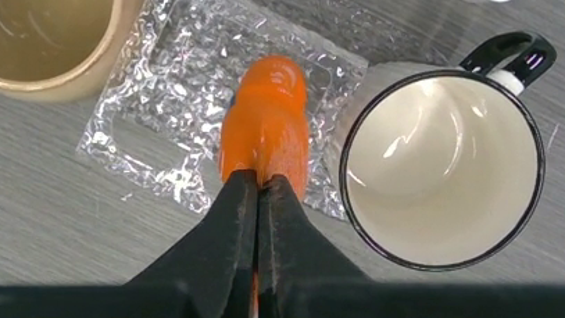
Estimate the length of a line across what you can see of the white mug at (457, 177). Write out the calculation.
Actual span: about 9.0 cm
Edges: (430, 65), (478, 262)
Span in pixels = sqrt((478 - 430)^2 + (262 - 65)^2) = 203 px
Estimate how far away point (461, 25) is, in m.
0.349
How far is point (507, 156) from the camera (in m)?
0.267
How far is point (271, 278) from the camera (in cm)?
8.3
